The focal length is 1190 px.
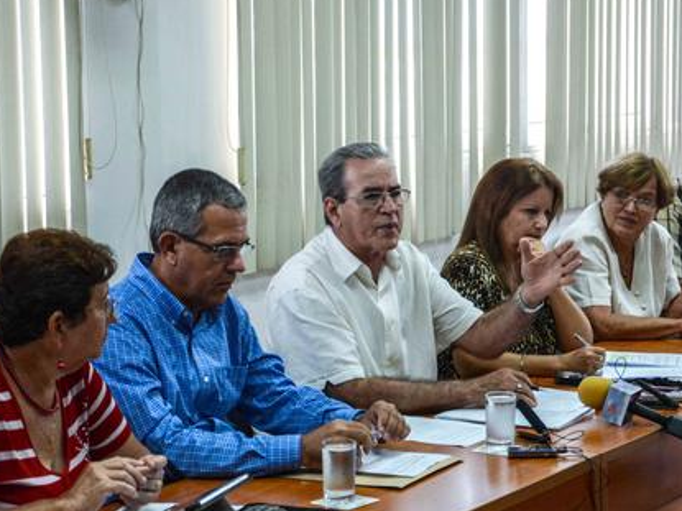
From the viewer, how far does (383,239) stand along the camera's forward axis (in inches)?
112

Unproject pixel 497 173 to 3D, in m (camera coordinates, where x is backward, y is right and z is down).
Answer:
(-3.30, 0.44, -0.23)

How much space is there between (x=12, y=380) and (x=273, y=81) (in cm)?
200

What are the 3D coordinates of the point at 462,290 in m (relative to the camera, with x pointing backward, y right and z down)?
(-3.29, 0.34, 0.10)

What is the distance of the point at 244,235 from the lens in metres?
2.36

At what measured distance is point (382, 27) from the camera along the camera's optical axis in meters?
4.18

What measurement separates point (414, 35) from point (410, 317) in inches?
63.5

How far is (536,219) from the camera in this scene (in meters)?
3.27

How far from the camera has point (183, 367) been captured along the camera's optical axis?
2333 millimetres

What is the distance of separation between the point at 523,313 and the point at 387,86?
56.5 inches

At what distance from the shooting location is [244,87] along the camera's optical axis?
3610 millimetres

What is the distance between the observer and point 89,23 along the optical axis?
3.11m

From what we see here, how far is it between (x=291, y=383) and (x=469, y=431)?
402 millimetres

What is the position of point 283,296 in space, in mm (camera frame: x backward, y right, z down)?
(-2744, -132, 94)

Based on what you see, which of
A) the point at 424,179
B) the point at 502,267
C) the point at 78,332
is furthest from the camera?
the point at 424,179

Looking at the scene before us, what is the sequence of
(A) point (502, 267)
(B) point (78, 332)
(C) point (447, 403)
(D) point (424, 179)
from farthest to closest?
(D) point (424, 179), (A) point (502, 267), (C) point (447, 403), (B) point (78, 332)

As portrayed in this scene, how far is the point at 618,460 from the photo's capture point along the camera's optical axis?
227cm

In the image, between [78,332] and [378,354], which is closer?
[78,332]

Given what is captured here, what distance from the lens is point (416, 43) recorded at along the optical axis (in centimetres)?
434

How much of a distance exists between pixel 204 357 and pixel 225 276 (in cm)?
18

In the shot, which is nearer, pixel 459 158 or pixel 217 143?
pixel 217 143

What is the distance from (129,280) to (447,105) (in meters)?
2.48

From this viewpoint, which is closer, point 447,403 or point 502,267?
point 447,403
